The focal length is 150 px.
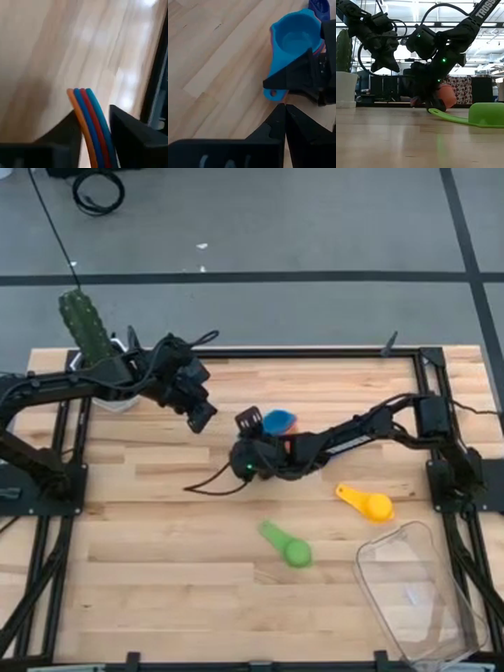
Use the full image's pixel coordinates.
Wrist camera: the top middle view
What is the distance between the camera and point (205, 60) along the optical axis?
0.771ft

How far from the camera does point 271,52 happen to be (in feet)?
0.898

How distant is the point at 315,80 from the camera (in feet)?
0.542

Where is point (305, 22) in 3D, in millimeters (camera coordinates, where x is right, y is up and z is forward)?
(74, 86, 203)

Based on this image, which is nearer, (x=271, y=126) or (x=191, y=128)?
(x=271, y=126)

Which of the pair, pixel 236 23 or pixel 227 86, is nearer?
pixel 227 86

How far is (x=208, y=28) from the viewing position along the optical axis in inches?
9.83

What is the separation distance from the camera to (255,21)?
282mm

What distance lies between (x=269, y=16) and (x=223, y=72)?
0.488 feet

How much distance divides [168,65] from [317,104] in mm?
246

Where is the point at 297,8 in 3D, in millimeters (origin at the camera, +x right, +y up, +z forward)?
(102, 170, 327)

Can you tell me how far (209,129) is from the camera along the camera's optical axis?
0.211 metres

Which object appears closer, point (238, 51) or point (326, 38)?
point (326, 38)

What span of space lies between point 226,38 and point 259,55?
0.200ft

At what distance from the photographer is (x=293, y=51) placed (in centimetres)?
21.4

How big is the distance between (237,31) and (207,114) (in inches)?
5.65

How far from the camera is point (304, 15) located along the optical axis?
19.7 centimetres
